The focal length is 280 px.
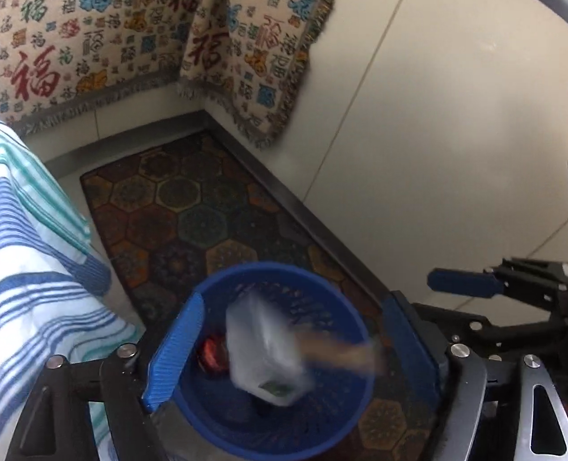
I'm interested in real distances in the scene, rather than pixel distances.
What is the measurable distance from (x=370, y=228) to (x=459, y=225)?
0.599 ft

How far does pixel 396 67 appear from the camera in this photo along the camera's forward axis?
37.1cm

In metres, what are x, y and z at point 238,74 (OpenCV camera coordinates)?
(-0.104, -0.345, 0.540)

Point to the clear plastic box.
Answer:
(265, 354)

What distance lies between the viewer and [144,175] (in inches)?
27.75

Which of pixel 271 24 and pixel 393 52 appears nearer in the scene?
pixel 393 52

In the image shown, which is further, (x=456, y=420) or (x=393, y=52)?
(x=393, y=52)

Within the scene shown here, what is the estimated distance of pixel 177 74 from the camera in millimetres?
603

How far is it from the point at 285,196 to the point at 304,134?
0.177 m

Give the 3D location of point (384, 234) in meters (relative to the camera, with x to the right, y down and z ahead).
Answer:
(0.197, 0.009, 0.522)

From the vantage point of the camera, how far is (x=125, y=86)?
20.36 inches

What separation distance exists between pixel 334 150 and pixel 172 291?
0.445 meters

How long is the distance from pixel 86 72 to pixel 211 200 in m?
0.465

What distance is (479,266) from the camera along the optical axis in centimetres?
40.0

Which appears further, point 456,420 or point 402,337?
point 402,337

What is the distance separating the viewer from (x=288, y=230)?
28.95 inches

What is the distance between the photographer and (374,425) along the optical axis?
484 millimetres

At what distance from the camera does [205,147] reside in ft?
2.743
